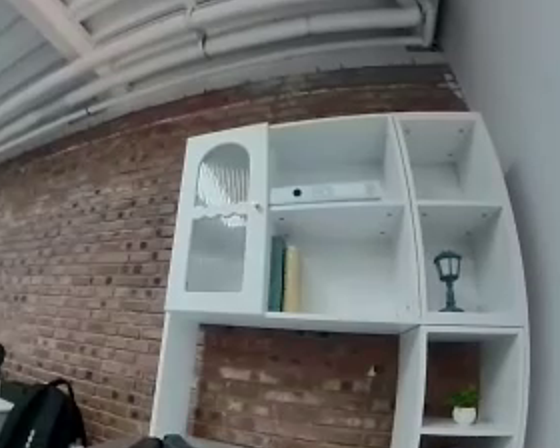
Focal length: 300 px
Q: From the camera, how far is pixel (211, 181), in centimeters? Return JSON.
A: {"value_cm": 106.9}
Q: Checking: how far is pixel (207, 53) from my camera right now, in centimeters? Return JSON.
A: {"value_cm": 149.8}
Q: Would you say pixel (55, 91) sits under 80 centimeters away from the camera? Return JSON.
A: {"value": false}
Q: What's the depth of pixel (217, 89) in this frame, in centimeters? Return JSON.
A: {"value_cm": 178.7}
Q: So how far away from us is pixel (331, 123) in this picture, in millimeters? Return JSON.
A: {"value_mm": 1107}
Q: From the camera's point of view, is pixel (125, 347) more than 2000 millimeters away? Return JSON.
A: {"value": false}
